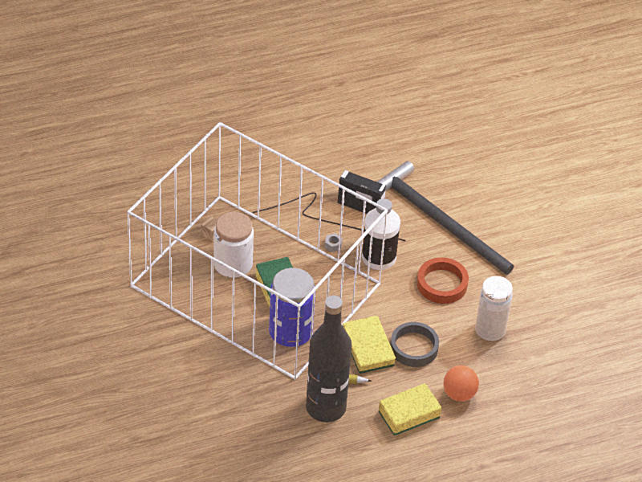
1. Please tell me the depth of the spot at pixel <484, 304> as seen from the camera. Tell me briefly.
Maybe 12.6ft.
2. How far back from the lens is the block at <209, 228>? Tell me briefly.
The block at <209, 228> sits about 13.3ft away.
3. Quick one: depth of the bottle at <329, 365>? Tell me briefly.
I'd estimate 12.0ft.
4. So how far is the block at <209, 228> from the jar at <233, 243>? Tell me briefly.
roughly 0.4ft
